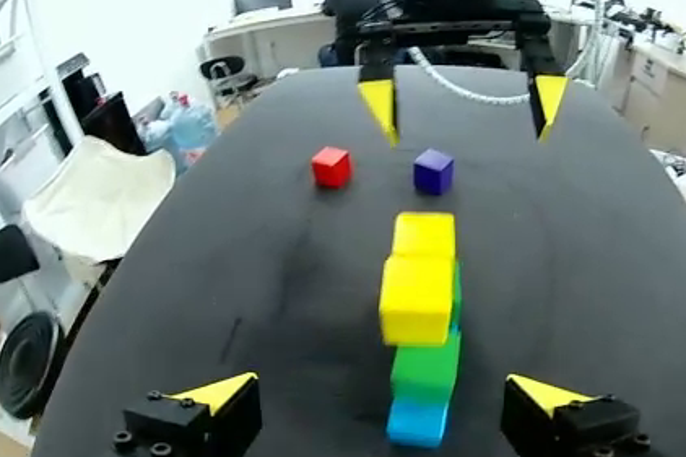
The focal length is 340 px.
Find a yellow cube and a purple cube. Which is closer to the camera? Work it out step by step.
Yellow cube: at (416, 296), depth ~ 14.9 cm
Purple cube: at (434, 166), depth ~ 31.7 cm
Comparison: 14.9 < 31.7
Closer: yellow cube
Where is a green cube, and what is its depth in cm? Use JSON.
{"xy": [423, 369], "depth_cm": 15.4}
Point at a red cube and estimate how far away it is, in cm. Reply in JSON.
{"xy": [329, 165], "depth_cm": 33.2}
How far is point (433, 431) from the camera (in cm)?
16.0
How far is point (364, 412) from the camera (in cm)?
19.8
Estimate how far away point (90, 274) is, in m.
0.85
